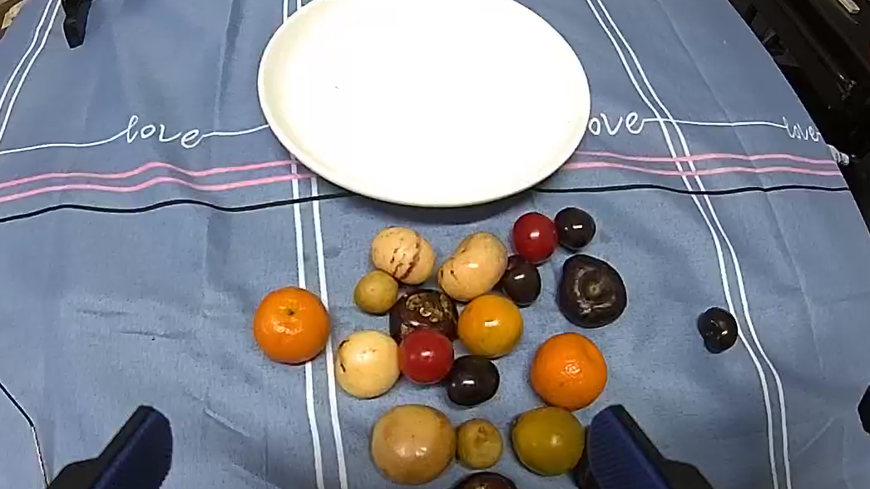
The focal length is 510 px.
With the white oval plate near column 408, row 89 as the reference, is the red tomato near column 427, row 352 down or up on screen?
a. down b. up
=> a
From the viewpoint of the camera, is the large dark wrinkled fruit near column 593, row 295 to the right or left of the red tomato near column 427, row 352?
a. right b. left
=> a
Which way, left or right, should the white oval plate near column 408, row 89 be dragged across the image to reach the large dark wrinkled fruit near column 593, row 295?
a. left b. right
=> b
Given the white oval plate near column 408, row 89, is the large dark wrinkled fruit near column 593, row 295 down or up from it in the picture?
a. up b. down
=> b
